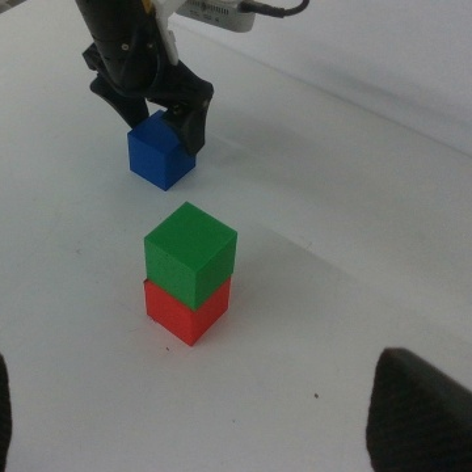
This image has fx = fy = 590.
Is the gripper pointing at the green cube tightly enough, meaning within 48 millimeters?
No
